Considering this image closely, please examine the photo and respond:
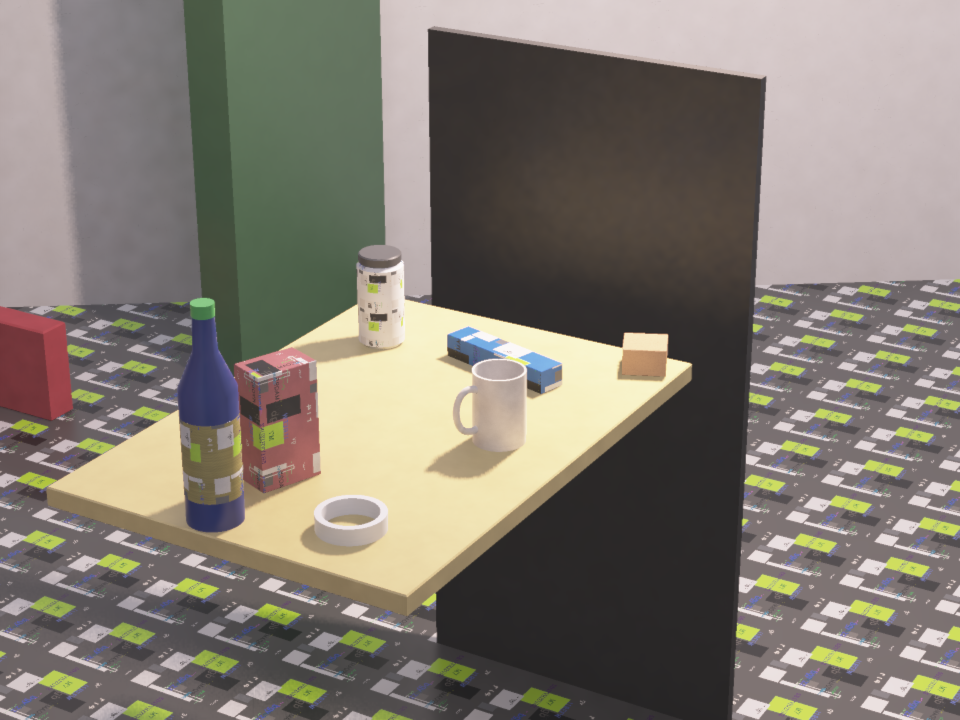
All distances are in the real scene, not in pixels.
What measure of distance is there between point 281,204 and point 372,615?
4.211 feet

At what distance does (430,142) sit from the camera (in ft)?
11.305

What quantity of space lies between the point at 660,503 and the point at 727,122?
685 millimetres

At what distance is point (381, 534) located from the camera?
2.612 metres

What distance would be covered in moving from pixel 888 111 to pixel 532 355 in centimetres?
254.0

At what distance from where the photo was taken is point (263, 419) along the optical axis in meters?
2.686

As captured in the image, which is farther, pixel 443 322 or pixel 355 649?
pixel 355 649

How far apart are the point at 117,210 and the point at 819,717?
2.469 meters

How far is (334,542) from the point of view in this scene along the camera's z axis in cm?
259.7

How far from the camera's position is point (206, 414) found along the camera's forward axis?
2.562 m

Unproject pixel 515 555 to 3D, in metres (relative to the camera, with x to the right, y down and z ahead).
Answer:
(0.063, 0.348, 3.666)

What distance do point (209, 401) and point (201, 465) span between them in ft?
0.295

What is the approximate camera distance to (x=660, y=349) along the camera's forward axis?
305.5 cm

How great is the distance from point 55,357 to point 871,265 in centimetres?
217.0

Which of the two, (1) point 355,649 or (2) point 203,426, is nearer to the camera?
(2) point 203,426

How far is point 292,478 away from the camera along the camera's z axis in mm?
2748

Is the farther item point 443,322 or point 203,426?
point 443,322

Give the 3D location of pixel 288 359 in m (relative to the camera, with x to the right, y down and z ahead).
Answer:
(-0.252, -0.001, 2.713)

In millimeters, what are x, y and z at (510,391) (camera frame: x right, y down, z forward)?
(41, 43, 2805)

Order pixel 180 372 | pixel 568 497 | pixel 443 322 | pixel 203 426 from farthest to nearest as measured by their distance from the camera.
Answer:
pixel 180 372, pixel 568 497, pixel 443 322, pixel 203 426

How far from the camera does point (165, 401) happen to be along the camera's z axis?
482.0 cm

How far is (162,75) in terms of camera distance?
5.138 metres

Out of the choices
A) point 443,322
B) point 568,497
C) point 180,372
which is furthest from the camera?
point 180,372
